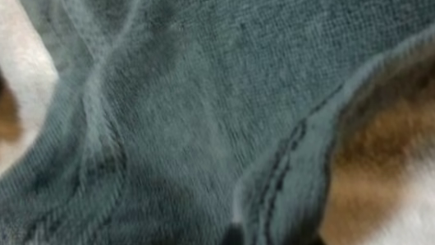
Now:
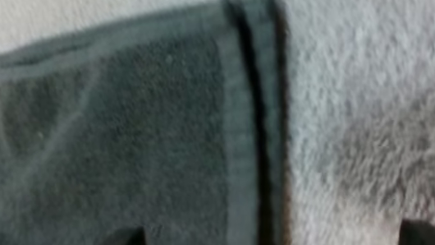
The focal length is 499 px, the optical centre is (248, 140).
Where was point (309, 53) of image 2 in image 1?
out of view
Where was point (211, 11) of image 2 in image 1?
out of view
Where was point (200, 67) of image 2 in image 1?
out of view
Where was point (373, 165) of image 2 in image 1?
out of view
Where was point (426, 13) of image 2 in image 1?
out of view
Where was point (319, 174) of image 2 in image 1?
out of view
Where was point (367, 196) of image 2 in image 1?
out of view
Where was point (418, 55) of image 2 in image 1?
out of view
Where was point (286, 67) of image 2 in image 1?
out of view
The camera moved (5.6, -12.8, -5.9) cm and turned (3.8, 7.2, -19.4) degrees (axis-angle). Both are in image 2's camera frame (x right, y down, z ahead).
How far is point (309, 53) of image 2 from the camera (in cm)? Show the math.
Match in image 1: out of view, so can't triangulate
Depth by eye: about 16.5 cm
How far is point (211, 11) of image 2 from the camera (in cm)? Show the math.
Match in image 1: out of view, so can't triangulate
Depth by eye: about 19.2 cm
